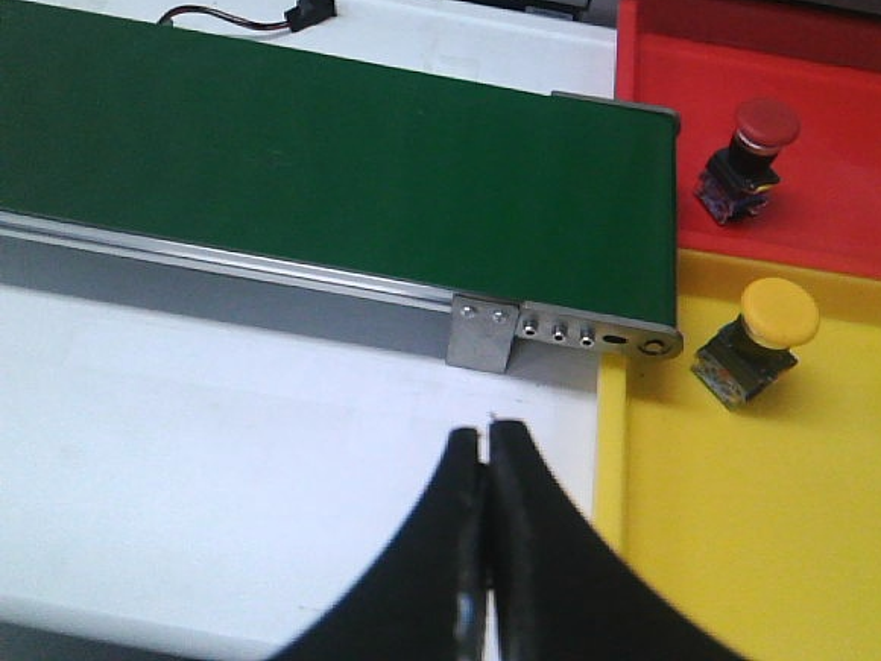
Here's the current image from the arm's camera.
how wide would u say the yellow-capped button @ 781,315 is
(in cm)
3.6 cm.
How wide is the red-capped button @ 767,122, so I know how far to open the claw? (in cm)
3.6 cm.
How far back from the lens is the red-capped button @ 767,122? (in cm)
43.5 cm.
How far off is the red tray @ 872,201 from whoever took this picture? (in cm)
51.4 cm.
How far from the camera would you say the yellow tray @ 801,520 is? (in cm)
38.2 cm.
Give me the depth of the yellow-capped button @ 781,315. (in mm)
361 mm.
